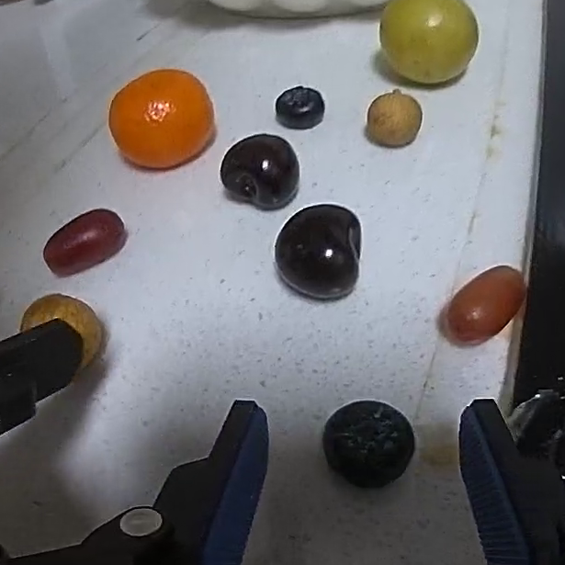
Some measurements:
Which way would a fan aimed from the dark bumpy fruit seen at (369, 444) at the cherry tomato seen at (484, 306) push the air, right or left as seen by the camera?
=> Right.
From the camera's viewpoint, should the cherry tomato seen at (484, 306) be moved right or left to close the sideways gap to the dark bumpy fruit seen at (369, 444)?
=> Left.
